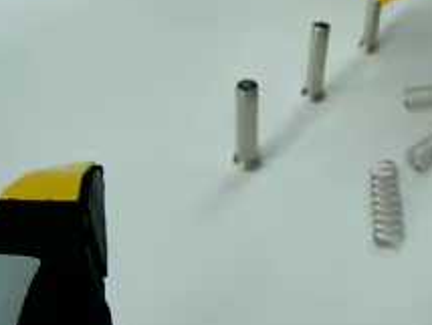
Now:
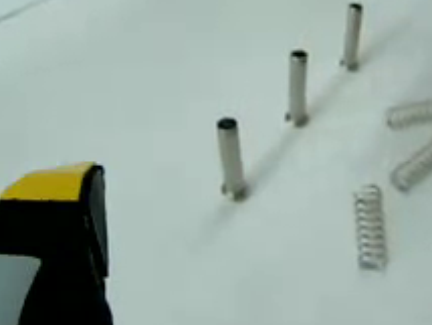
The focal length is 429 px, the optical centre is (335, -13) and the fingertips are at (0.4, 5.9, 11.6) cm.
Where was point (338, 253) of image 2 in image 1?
[349, 229]
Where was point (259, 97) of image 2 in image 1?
[273, 69]
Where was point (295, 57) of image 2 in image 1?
[317, 28]
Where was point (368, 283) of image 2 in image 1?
[379, 261]
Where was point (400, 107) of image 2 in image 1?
[418, 89]
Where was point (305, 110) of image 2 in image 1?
[323, 85]
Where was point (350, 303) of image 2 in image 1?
[358, 281]
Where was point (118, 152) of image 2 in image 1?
[125, 123]
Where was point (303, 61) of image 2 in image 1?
[325, 34]
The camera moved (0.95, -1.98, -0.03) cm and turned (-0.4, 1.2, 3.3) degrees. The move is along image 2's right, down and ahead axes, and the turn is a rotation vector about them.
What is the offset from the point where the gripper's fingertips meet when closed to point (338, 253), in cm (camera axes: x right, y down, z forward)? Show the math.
Same point in image 1: (349, 229)
Lens distortion: too large to triangulate
Depth by eye: about 19.8 cm
Right of the camera: about 0.1 cm
Down from the camera: about 14.2 cm
From the fingertips = (right, down, depth) - fingertips = (0.1, 14.2, 19.8) - (0.4, 5.9, 11.6) = (-0.3, 8.3, 8.2) cm
Between the fingers? no
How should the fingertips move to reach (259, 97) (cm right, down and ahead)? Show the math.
Same point in image 1: (273, 69)
Lens distortion: too large to triangulate
Depth by eye: about 31.4 cm
Right of the camera: about -5.8 cm
Down from the camera: about 8.3 cm
From the fingertips = (right, down, depth) - fingertips = (-5.8, 8.3, 31.4) - (0.4, 5.9, 11.6) = (-6.2, 2.4, 19.8) cm
Between the fingers? no
